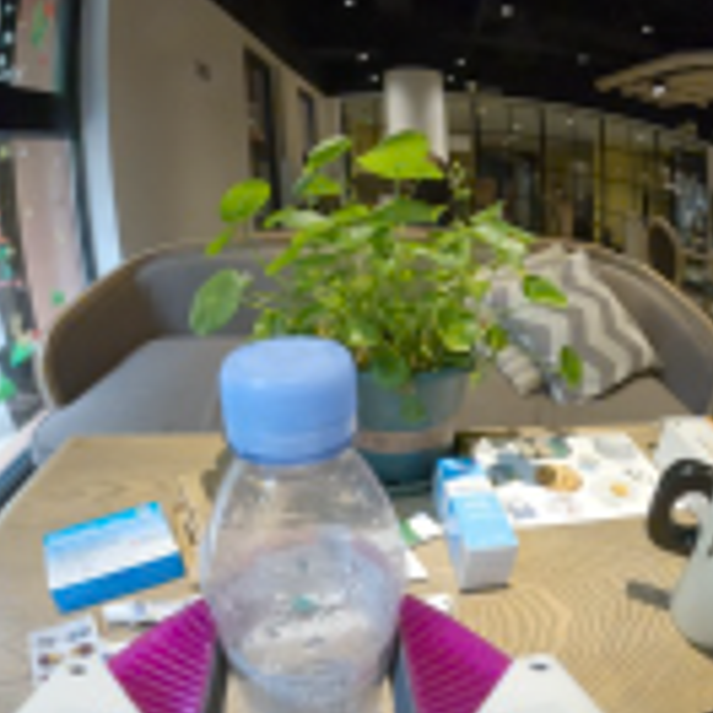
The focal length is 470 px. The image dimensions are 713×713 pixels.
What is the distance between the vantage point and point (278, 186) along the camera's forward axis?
13.777ft

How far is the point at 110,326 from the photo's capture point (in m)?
1.20

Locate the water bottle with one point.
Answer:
(305, 569)

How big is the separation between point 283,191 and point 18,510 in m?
4.37

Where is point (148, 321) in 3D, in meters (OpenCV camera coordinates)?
(-0.647, -0.123, 1.381)

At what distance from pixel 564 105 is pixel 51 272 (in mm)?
6033

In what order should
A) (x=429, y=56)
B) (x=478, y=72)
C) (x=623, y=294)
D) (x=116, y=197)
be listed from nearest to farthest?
(x=623, y=294) → (x=116, y=197) → (x=429, y=56) → (x=478, y=72)

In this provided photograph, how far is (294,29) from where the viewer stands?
3911 millimetres

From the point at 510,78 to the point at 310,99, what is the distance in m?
2.50

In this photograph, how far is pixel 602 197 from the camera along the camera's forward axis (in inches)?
213.91

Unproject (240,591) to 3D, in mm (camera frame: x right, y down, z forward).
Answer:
(-25, 51, 92)

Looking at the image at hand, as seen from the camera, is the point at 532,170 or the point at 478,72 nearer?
the point at 478,72

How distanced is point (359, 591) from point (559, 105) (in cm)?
651.8

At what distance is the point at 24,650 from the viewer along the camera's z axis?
0.21m

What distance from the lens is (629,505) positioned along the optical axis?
1.236 feet

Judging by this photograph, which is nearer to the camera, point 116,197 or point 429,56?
point 116,197

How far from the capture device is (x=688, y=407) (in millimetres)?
1040

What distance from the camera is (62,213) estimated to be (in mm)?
1309

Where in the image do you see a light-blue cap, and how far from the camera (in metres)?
(288, 391), 0.089 metres

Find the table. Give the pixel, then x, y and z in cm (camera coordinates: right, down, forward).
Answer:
(29, 623), at (-23.4, 18.8, 23.7)
